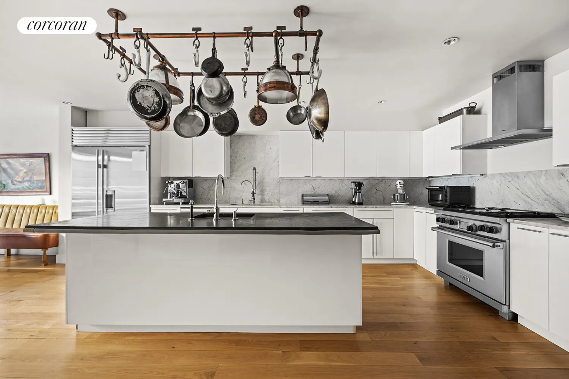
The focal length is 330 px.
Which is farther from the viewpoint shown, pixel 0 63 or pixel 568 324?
pixel 0 63

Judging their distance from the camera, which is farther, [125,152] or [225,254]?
[125,152]

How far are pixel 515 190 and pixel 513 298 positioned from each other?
54.4 inches

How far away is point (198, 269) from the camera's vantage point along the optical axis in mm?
2604

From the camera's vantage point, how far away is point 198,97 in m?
2.61

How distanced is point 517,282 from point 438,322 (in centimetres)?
74

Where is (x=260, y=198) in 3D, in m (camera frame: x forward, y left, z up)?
(5.95, 0.44, -0.15)

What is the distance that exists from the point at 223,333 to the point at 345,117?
3.70 m

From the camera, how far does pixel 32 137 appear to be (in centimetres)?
585

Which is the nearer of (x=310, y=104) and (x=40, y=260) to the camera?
(x=310, y=104)

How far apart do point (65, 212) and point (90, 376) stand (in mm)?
3768

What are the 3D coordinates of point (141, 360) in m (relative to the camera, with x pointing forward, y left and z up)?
(2.25, 0.97, -1.17)

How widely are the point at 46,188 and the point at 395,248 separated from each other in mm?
6085

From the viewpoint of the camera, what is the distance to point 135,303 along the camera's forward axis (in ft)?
8.59

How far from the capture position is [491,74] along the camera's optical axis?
3.48 metres

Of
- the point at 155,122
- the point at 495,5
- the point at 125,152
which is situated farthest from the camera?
the point at 125,152

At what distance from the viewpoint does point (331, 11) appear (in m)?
2.32

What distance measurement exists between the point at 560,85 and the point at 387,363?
2.45 meters

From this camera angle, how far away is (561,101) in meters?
2.51

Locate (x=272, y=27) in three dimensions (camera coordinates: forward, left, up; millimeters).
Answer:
(2588, 91, 1274)

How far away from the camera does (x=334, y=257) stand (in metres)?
2.60

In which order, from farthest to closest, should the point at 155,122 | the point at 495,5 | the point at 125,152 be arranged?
1. the point at 125,152
2. the point at 155,122
3. the point at 495,5

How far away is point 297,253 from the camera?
260 cm
